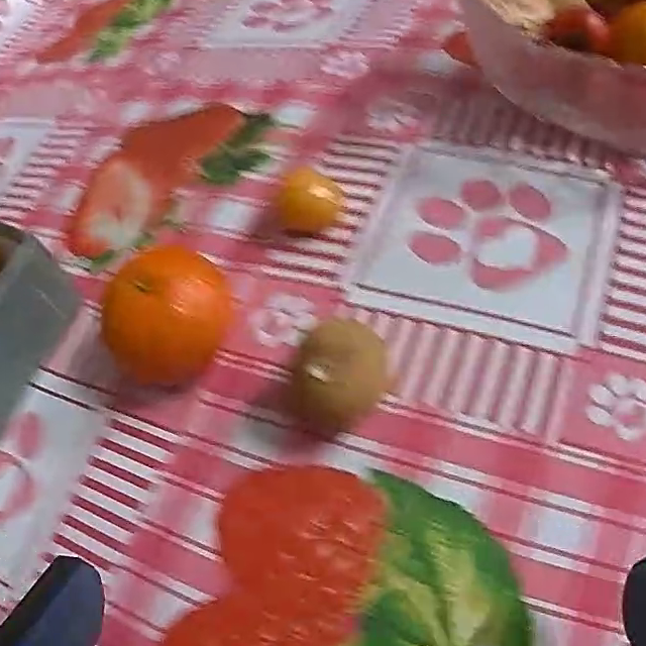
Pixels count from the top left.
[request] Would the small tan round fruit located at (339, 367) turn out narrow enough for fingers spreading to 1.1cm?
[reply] nope
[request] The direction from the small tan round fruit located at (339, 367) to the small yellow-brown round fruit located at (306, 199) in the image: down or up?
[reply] up
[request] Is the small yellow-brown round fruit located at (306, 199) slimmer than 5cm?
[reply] yep
